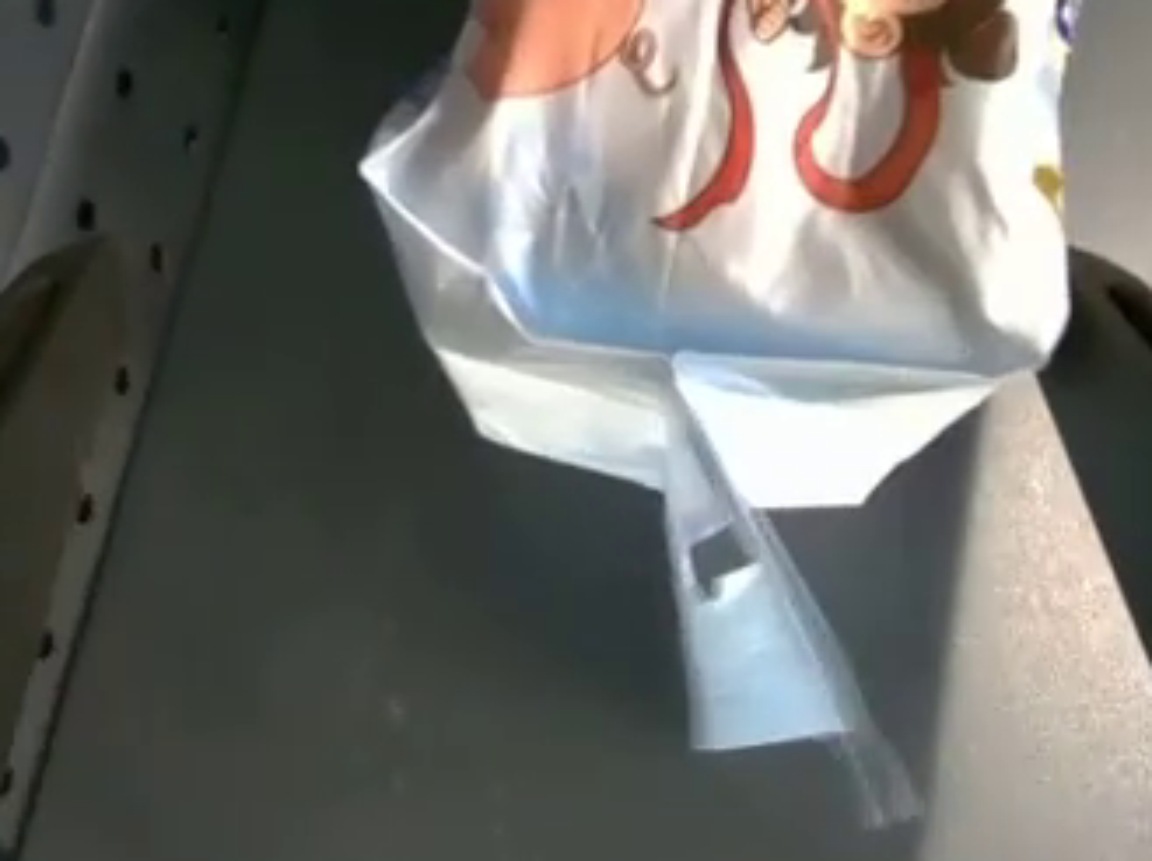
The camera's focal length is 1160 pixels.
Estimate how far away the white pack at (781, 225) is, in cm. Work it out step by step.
True span ~ 6.4 cm
Endpoints: (370, 180), (1063, 256)
Apparent span = sqrt((1063 - 370)**2 + (256 - 180)**2) = 697 px
Depth = focal length * true span / apparent span = 1160 * 6.4 / 697 = 10.7 cm
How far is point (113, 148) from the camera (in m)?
0.213
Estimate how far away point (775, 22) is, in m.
0.105
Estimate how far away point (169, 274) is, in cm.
23.2
